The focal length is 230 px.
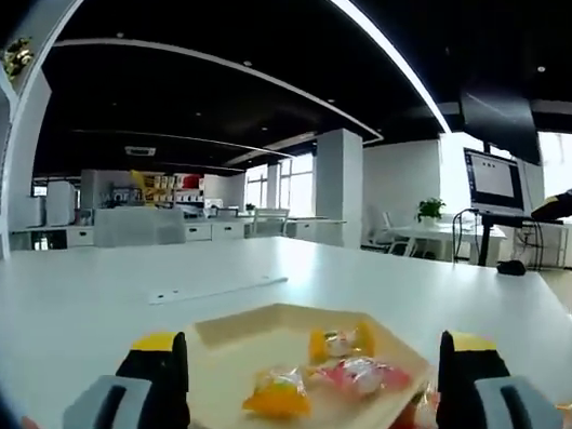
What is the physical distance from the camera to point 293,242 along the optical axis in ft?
3.41

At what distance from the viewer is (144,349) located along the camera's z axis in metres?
0.07

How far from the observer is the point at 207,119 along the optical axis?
13.000 ft

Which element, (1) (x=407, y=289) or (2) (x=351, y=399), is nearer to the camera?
(2) (x=351, y=399)

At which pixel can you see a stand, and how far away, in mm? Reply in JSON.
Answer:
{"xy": [484, 241], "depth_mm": 670}

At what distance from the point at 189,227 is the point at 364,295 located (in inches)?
81.85

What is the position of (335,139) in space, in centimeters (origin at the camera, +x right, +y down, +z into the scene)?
(93.9, -145.9, 419.9)

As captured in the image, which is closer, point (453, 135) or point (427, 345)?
point (427, 345)

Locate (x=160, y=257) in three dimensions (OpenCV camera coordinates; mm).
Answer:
(-399, 130, 633)

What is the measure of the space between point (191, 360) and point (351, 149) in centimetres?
449.1

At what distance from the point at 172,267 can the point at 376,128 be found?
4707mm

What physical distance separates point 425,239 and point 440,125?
2.95 metres

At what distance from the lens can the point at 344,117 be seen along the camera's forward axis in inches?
150.16

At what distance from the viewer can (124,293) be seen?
0.32m

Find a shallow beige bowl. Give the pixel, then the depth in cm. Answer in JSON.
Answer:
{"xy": [286, 327], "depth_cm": 24.5}

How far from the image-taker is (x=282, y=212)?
2.88 metres

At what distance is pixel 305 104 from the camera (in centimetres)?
347.6

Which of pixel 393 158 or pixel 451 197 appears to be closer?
pixel 451 197

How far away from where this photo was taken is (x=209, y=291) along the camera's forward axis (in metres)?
0.39
